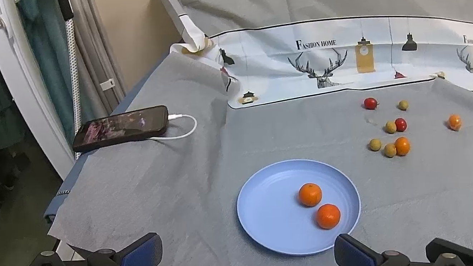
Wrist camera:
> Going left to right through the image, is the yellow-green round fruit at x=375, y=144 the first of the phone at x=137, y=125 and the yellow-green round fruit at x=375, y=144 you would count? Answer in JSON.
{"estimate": "no"}
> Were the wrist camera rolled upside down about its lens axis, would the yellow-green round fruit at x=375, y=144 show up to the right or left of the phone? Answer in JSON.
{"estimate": "left"}
